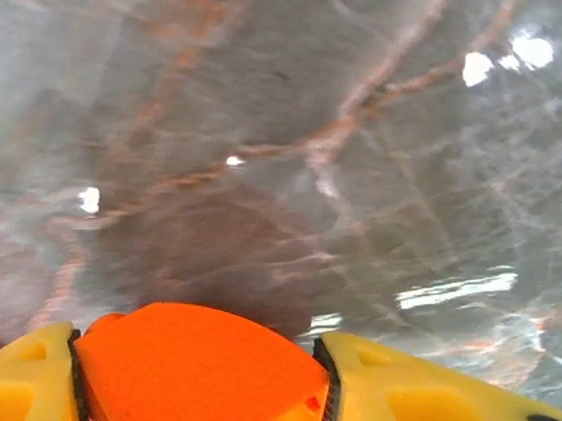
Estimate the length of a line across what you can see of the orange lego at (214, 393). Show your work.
Actual span ≈ 3.6 cm
Edges: (87, 393), (326, 393)
Apparent span = 326 - 87 = 239 px
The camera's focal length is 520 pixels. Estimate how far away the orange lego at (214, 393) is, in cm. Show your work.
Distance = focal length · actual span / apparent span = 520 · 3.6 / 239 = 7.8 cm
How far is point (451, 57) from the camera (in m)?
0.068
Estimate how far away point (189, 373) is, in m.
0.080
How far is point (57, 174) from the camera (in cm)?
8.8
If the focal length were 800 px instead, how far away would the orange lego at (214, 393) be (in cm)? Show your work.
Distance = focal length · actual span / apparent span = 800 · 3.6 / 239 = 12.1 cm
